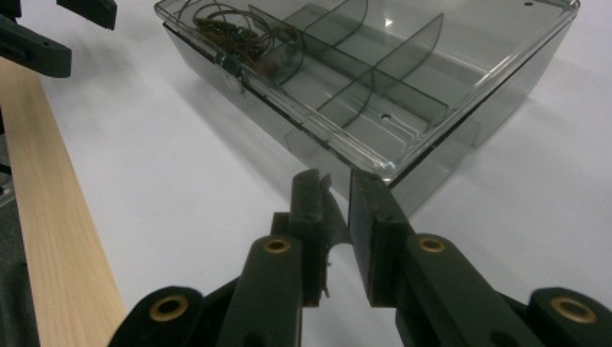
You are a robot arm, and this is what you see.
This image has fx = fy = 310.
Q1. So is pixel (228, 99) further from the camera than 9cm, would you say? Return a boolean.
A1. True

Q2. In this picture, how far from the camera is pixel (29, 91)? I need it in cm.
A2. 27.1cm

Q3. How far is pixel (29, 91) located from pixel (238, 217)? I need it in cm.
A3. 25.1cm

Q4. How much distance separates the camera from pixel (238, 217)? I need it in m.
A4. 0.163m

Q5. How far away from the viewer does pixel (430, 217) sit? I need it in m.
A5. 0.144m

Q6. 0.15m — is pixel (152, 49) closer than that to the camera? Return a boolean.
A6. False

